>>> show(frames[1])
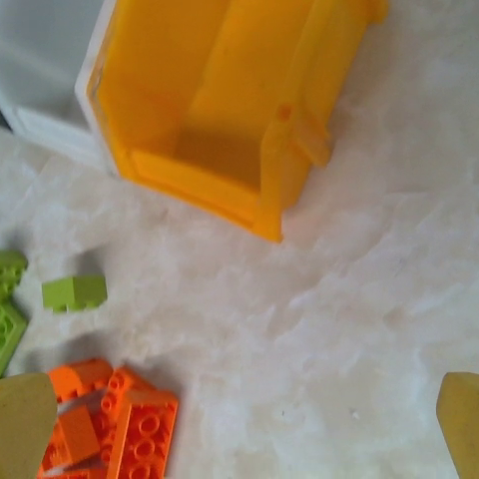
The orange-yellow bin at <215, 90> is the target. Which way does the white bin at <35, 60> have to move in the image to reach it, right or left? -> right
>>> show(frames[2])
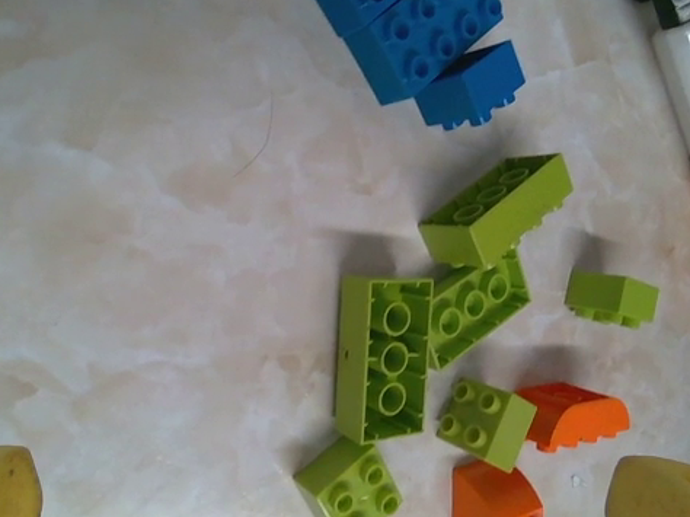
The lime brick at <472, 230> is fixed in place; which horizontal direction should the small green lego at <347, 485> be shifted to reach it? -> right
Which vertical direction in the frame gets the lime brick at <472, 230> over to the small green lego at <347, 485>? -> down
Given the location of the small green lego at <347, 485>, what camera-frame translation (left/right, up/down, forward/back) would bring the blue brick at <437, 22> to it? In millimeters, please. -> 36 millimeters left, 181 millimeters down, 2 millimeters back
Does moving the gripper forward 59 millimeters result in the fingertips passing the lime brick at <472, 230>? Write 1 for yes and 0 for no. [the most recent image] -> 0
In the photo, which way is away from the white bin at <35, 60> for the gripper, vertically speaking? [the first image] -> down
